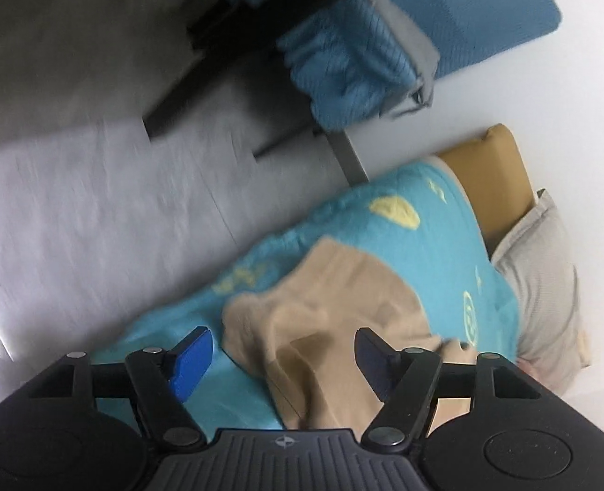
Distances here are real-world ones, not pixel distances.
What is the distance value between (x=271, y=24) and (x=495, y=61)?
770 millimetres

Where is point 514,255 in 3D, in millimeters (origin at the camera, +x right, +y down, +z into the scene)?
(541, 23, 767)

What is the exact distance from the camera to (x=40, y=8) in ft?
1.386

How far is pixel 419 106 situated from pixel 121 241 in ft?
2.205

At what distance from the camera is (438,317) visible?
13.78 inches

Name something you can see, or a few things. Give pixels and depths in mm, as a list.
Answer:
- tan headboard (492,172): 801 mm
- blue chair (445,22): 788 mm
- bed (460,243): 533 mm
- dark bench (273,18): 413 mm
- grey pillow (539,279): 754 mm

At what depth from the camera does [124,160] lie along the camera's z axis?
0.541 metres

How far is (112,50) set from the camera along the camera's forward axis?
0.559 meters

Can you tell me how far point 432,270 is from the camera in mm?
381

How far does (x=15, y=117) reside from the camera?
38.4cm

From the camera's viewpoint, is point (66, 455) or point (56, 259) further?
point (56, 259)

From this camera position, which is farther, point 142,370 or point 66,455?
point 142,370

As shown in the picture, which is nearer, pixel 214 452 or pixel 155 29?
pixel 214 452

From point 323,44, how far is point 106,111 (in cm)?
44.6

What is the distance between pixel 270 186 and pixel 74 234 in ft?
1.599

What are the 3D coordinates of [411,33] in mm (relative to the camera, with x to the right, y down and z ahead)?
(284, -534, 735)

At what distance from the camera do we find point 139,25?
629 mm

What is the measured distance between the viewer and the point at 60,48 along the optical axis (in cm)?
46.1
